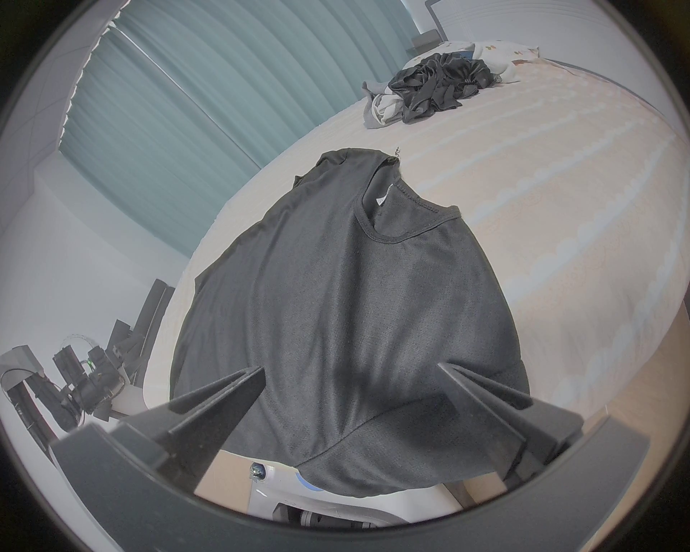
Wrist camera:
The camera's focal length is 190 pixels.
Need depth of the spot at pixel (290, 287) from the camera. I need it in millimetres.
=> 221 mm
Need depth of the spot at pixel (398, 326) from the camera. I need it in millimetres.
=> 130 mm
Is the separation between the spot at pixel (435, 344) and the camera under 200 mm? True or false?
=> true
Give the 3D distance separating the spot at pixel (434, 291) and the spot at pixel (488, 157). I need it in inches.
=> 7.4 in
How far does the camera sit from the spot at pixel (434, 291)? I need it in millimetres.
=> 130 mm
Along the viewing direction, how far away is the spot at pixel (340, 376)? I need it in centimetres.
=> 13.0 cm
